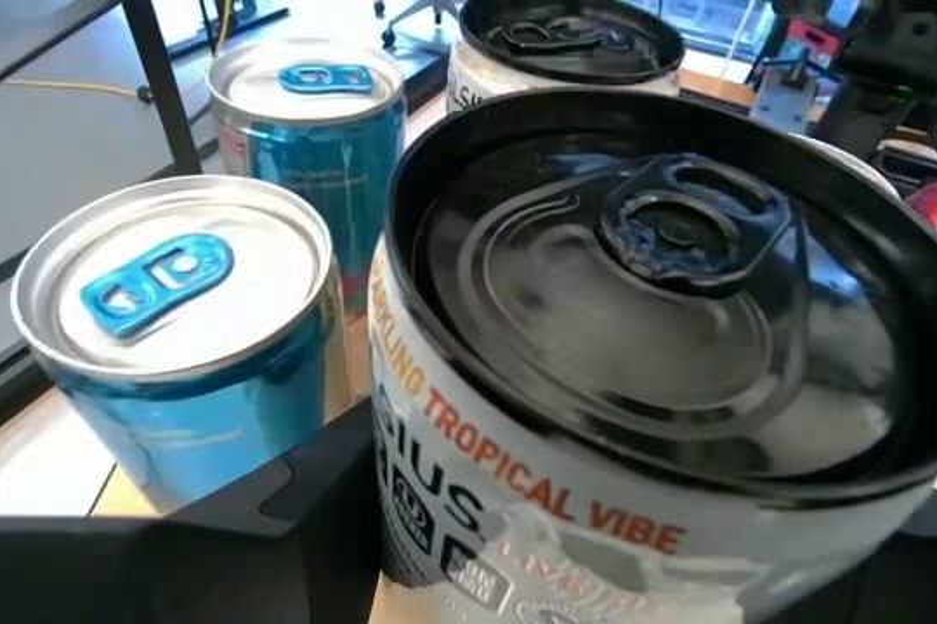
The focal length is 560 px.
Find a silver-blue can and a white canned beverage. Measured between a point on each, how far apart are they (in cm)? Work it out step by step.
Silver-blue can: at (177, 297), depth ~ 9.2 cm
White canned beverage: at (535, 44), depth ~ 13.5 cm
Gap in the image plane ~ 8.9 cm
Depth gap = 13.5 - 9.2 = 4.3 cm
Straight-line distance = sqrt(gap in the image plane**2 + depth gap**2) = sqrt(8.9**2 + 4.3**2) = 9.9 cm
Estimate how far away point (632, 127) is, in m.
0.08
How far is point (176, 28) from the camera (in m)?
2.60
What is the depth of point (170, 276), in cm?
9.6
